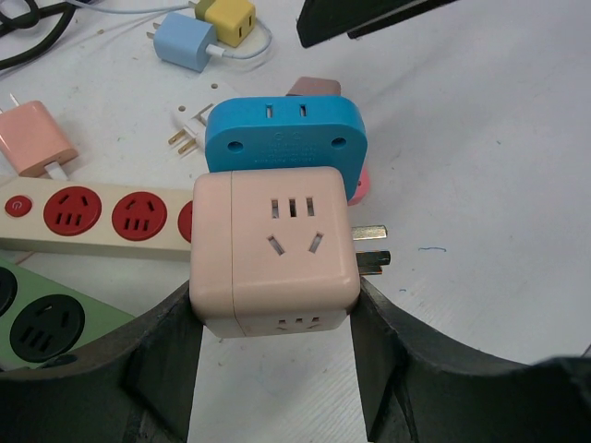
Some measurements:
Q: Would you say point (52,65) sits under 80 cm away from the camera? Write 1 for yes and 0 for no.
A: 1
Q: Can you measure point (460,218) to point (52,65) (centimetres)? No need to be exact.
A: 39 cm
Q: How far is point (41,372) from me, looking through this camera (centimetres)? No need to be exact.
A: 6 cm
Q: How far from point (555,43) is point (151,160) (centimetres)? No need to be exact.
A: 45 cm
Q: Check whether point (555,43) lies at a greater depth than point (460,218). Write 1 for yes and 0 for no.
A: 1
